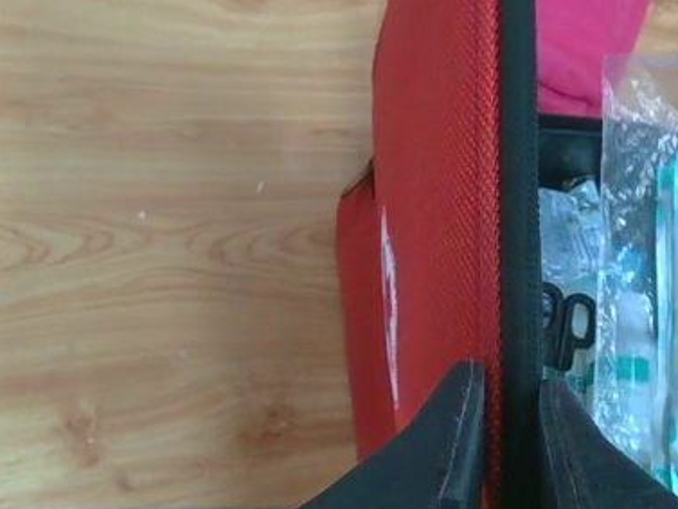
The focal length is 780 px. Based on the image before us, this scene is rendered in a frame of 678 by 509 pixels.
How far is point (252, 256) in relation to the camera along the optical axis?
45.3 centimetres

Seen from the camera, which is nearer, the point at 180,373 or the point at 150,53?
the point at 180,373

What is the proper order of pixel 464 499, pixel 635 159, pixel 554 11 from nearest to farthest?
1. pixel 464 499
2. pixel 635 159
3. pixel 554 11

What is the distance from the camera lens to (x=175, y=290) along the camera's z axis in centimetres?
43.8

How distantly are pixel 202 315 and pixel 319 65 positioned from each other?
0.561 feet

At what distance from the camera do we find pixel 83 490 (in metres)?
0.40

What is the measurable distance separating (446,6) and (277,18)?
342 millimetres

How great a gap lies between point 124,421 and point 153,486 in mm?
35

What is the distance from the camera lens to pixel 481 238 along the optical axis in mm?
145

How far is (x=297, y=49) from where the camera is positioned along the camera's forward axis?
497mm

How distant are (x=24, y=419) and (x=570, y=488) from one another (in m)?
0.37

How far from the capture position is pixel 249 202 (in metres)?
0.46

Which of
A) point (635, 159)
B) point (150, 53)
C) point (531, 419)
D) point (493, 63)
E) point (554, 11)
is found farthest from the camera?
point (554, 11)

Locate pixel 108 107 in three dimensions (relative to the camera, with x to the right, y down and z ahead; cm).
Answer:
(-12.0, -7.9, 46.0)

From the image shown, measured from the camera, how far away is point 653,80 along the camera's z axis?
18.1 centimetres

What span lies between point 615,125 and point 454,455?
118 millimetres

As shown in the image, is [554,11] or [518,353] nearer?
[518,353]

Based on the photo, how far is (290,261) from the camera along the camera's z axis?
45.8cm

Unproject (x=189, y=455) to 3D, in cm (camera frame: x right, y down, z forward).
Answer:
(-7.3, 10.3, 41.6)

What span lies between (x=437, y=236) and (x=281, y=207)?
11.71 inches

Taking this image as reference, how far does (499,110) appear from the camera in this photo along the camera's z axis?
0.15 m

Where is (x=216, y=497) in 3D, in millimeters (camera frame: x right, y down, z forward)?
(-60, 124, 413)
